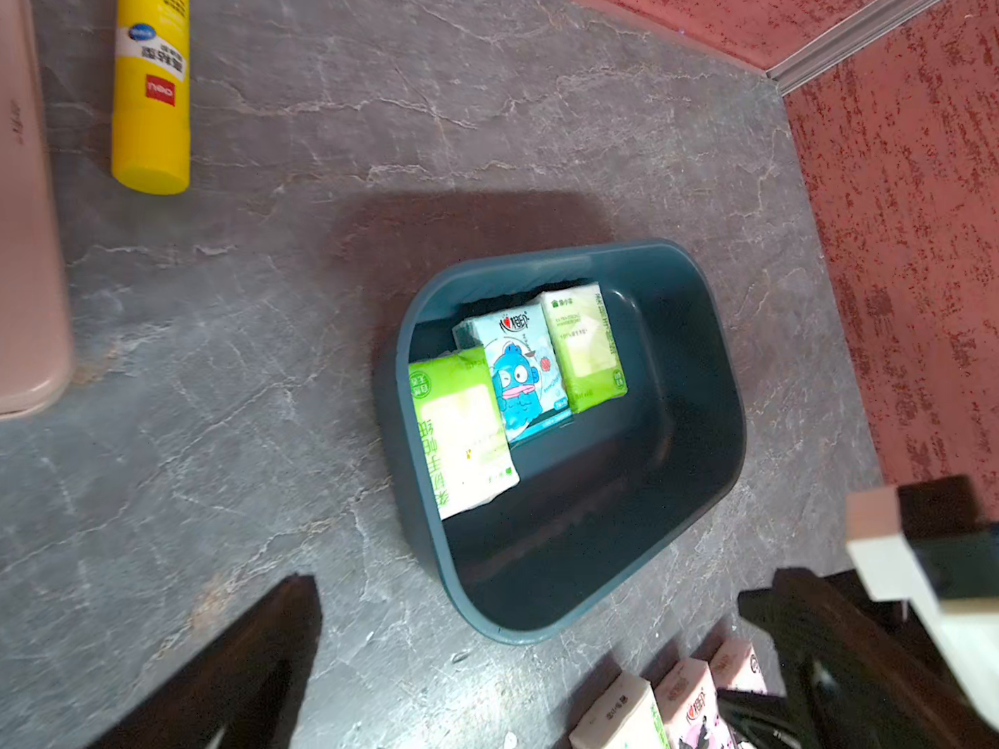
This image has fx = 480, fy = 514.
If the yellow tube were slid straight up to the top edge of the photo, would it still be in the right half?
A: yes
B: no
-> B
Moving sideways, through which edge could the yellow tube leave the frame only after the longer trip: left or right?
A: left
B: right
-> B
